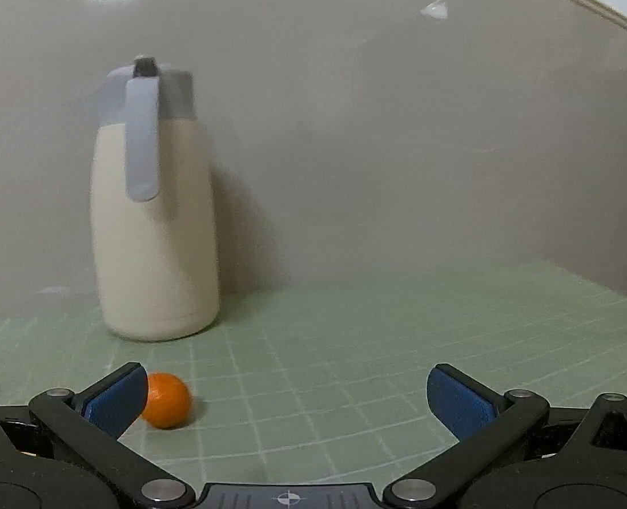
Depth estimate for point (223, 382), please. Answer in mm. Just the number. 323
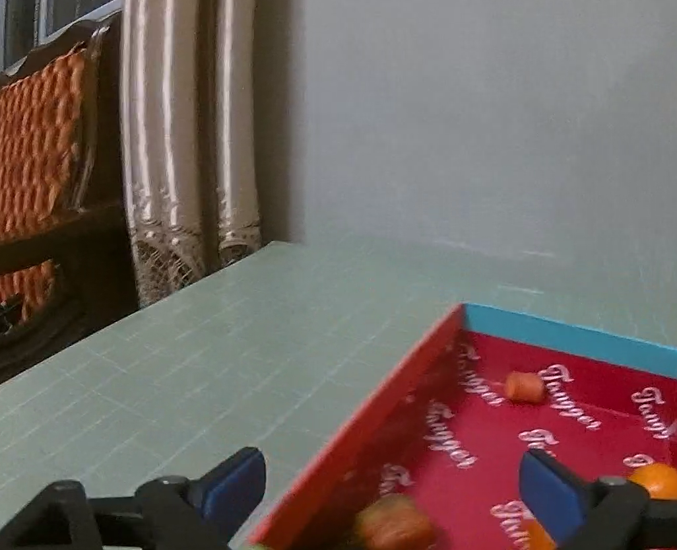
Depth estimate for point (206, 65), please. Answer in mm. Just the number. 614
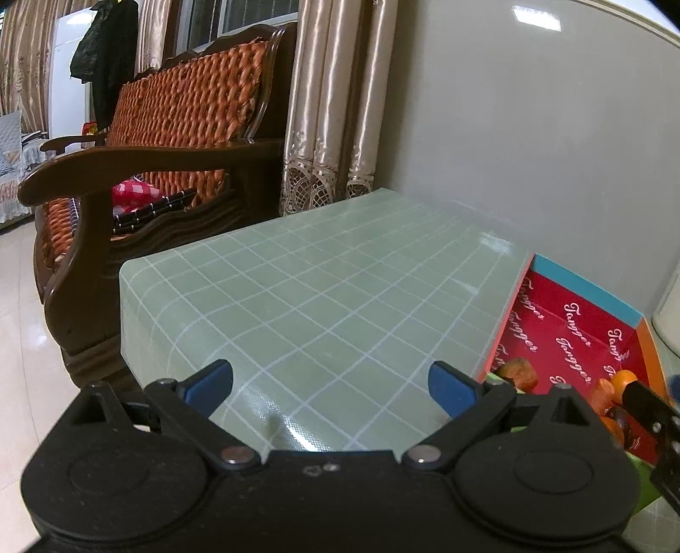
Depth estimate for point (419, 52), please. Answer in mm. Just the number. 519
